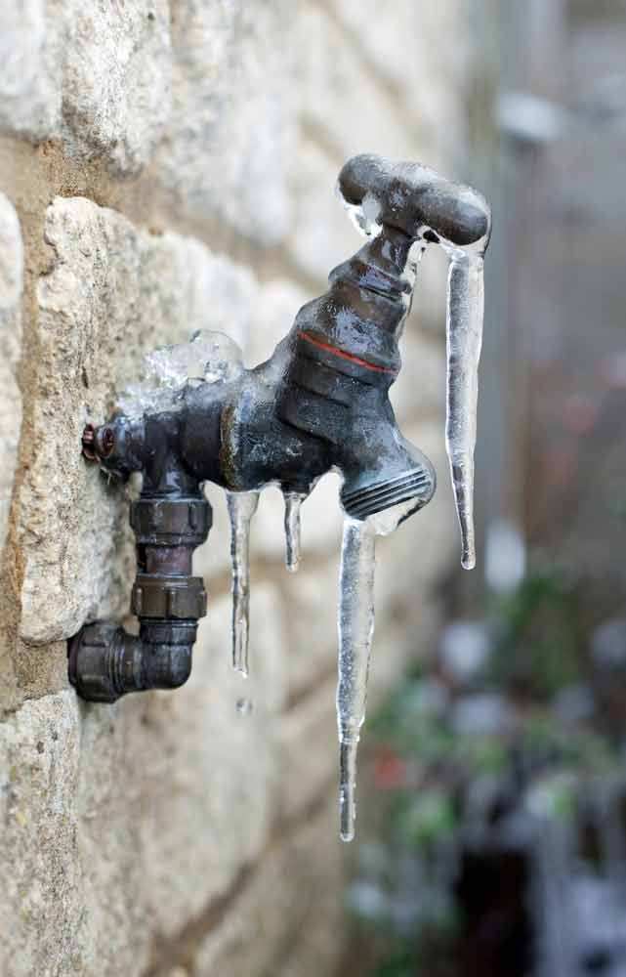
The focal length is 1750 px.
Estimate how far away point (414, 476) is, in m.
0.531
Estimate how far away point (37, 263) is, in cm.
50.2
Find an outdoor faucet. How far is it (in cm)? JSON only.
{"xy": [294, 429], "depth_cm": 53.5}
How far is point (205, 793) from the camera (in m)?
0.690
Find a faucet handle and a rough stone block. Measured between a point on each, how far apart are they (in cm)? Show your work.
Faucet handle: pixel (415, 200), depth ≈ 51.2 cm
Rough stone block: pixel (83, 386), depth ≈ 53.2 cm
Offset in the image plane ≈ 11.3 cm
Depth offset = 53.2 - 51.2 = 2.0 cm
Distance = √(offset in the image plane² + depth offset²) = √(11.3² + 2.0²) = 11.5 cm
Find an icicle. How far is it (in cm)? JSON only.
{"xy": [357, 646], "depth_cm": 55.9}
